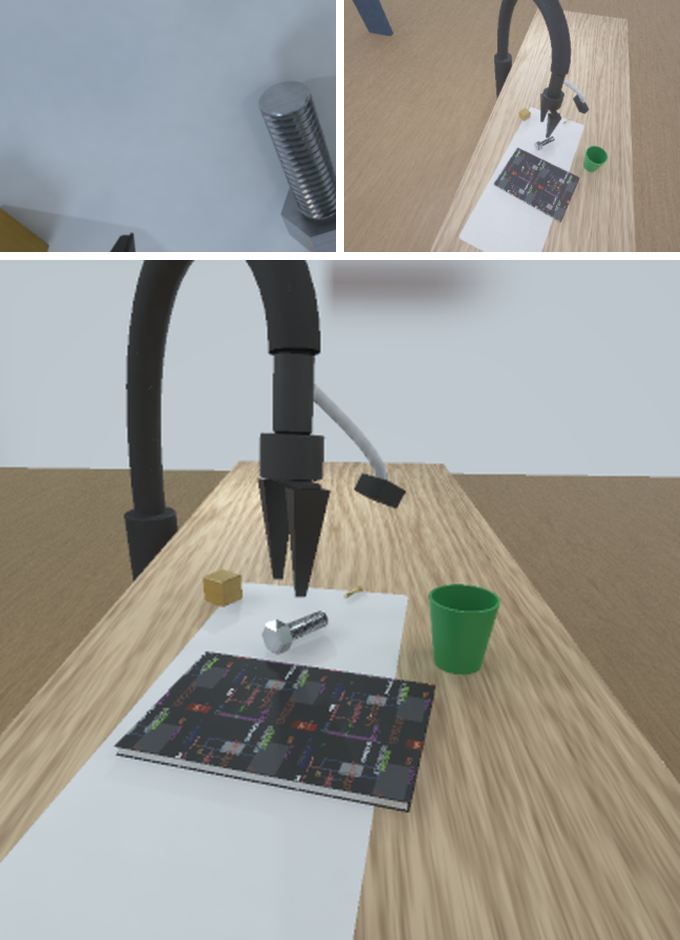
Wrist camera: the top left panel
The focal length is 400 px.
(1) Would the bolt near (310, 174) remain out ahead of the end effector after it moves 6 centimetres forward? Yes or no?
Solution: no
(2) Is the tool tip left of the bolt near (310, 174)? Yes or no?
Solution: yes
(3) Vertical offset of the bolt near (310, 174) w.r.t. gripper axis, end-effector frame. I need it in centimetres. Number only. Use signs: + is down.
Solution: -0.7
